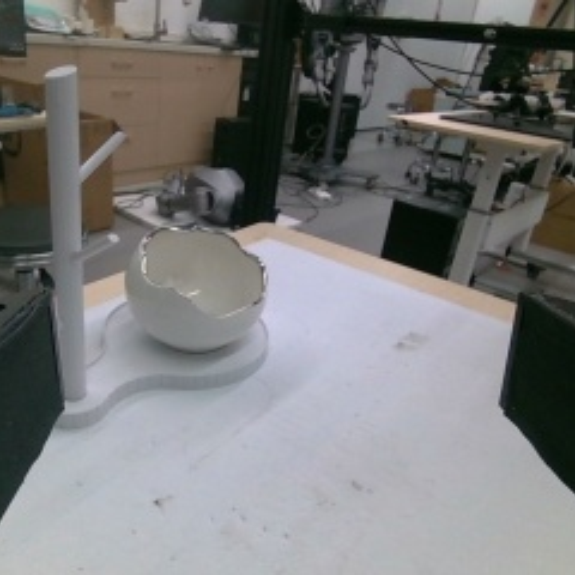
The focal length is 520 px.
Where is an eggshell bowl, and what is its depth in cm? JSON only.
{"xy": [197, 281], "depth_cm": 53.7}
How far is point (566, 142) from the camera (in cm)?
201.2
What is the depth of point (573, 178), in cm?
301.6
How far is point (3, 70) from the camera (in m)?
2.486
